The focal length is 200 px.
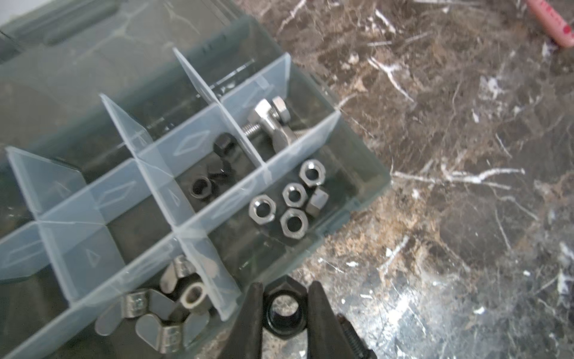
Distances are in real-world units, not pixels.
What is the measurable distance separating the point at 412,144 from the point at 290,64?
0.15m

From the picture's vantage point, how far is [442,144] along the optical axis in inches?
8.41

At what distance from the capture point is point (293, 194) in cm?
19.4

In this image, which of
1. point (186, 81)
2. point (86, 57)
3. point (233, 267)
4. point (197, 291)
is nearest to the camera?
point (197, 291)

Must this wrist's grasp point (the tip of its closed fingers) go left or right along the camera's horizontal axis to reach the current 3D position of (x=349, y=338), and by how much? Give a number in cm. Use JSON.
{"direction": "right", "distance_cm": 5.2}

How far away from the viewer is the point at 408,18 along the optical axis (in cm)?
25.7

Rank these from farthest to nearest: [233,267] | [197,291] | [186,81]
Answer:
1. [186,81]
2. [233,267]
3. [197,291]

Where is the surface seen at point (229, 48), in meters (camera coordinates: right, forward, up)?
(-0.057, 0.206, 0.123)

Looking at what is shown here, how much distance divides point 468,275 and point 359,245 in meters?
0.10

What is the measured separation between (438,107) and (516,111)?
86 millimetres

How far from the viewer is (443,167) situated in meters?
0.21

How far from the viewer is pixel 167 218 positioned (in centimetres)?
13.7

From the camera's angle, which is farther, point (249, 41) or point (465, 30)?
point (465, 30)

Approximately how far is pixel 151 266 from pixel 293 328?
123 millimetres

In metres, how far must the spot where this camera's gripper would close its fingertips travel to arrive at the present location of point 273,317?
0.009

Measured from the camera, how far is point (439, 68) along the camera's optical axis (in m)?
0.24

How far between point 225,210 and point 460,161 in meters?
0.24

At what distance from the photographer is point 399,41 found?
248 millimetres

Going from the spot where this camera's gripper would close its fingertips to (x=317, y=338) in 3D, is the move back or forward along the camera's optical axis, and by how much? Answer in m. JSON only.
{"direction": "back", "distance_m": 0.029}

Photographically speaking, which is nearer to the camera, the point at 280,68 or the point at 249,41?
the point at 280,68

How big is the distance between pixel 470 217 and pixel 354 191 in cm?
11.4

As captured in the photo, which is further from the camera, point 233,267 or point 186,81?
point 186,81

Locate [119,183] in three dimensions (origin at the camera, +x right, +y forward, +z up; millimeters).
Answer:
(-130, 158, -4)

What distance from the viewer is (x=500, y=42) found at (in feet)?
0.81

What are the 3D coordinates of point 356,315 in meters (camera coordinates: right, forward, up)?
(0.061, 0.175, -0.111)

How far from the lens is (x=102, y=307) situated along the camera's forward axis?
154mm

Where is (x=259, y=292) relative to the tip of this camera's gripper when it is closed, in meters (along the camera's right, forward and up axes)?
(-0.010, -0.009, 0.006)
